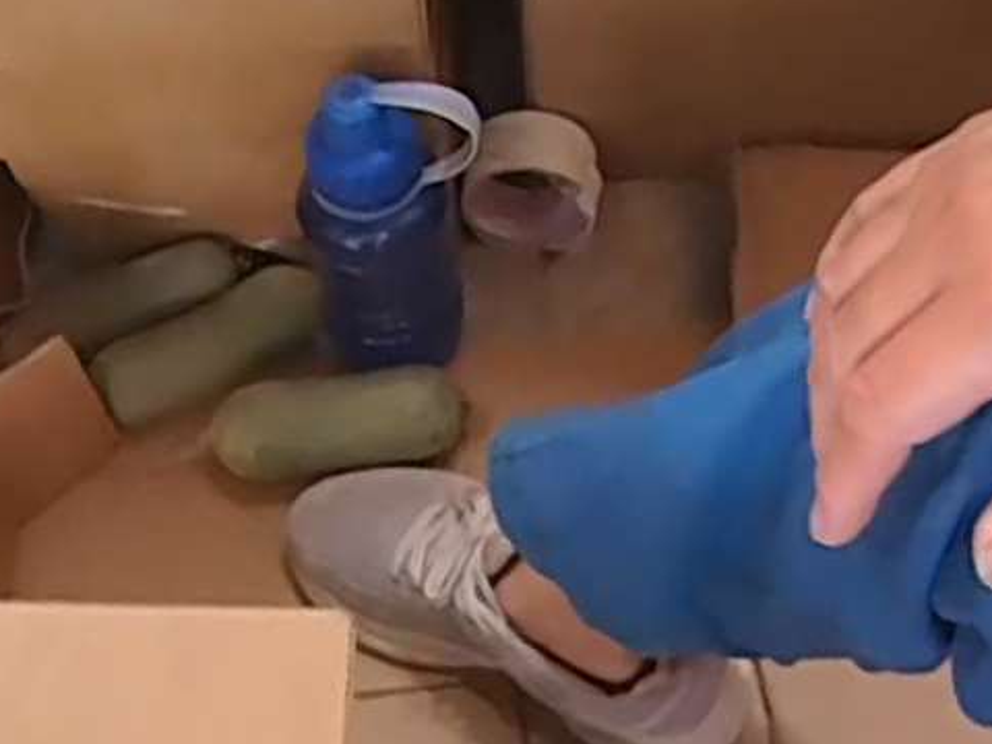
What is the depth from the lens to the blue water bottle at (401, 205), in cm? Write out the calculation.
Edges: (393, 81), (366, 372)
Real size parallel to the image plane ≈ 16.3 cm
Size in pixels = √((393 - 366)² + (372 - 81)²) = 292 px
Focal length ≈ 1290 px
Distance = focal length · real size / size in pixels = 1290 · 16.3 / 292 = 72.0 cm
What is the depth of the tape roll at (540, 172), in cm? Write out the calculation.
Edges: (541, 109), (541, 252)
Real size parallel to the image plane ≈ 9.4 cm
Size in pixels = 252 - 109 = 143 px
Distance = focal length · real size / size in pixels = 1290 · 9.4 / 143 = 84.8 cm
